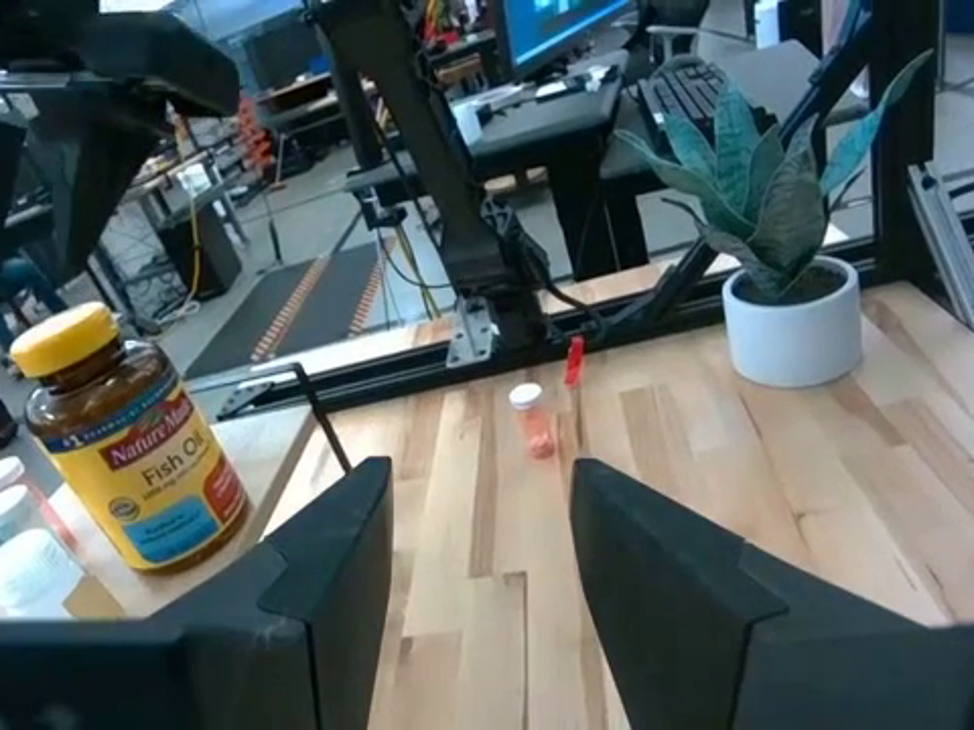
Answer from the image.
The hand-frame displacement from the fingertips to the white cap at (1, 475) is 25 cm left, 13 cm down and 23 cm forward.
